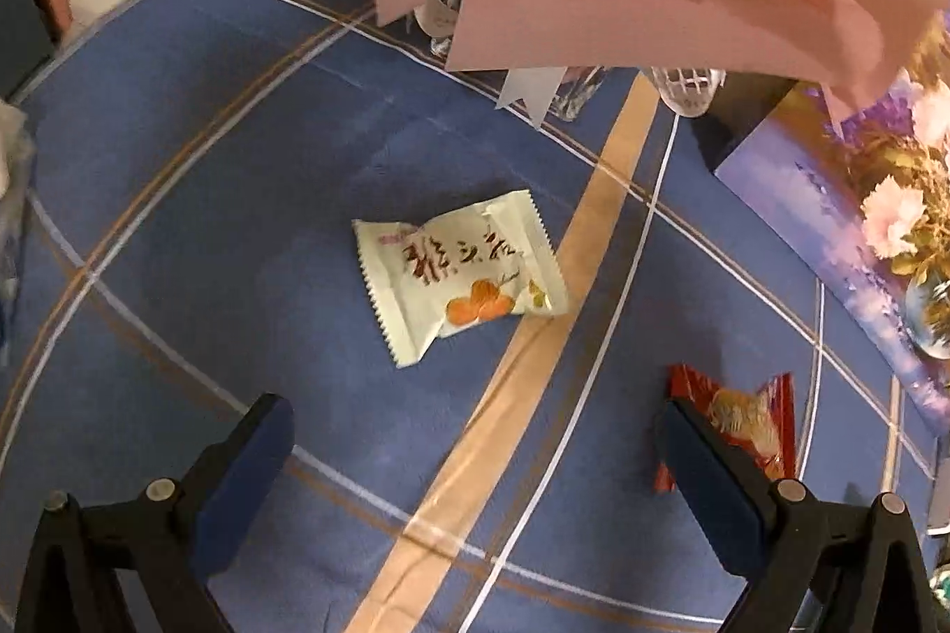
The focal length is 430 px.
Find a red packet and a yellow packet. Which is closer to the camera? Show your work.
Red packet: at (755, 422), depth ≈ 16.1 cm
Yellow packet: at (476, 264), depth ≈ 18.8 cm
Compare the depths: 16.1 < 18.8
Closer: red packet
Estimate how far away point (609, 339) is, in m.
0.214
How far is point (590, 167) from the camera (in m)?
0.256
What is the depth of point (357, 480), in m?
0.157
